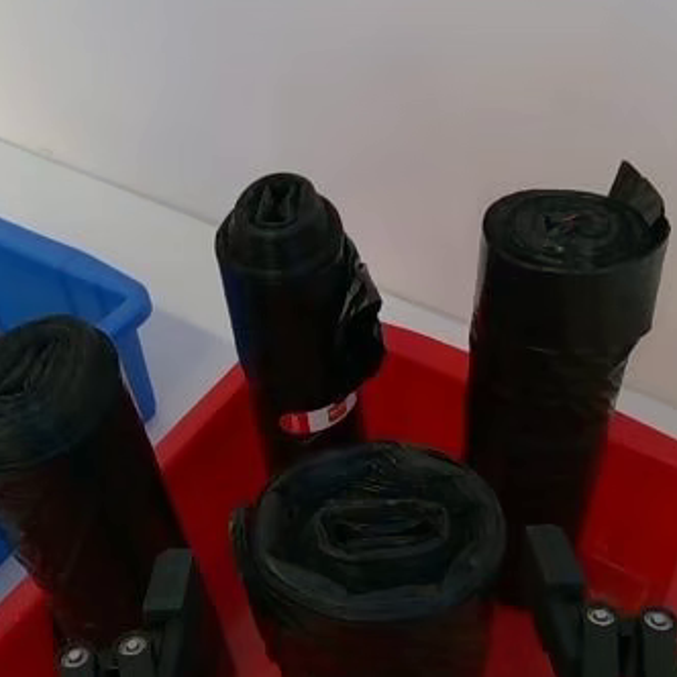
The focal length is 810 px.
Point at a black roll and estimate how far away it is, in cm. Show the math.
Location: (372, 547)
Edges: (248, 594), (495, 579)
Span in pixels = √((495 − 248)² + (594 − 579)²) = 247 px
Real span ≈ 4.7 cm
Depth = focal length × real span ÷ span in pixels = 810 × 4.7 ÷ 247 = 15.4 cm
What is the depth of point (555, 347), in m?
0.211
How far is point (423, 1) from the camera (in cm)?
32.2
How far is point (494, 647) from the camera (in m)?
0.291
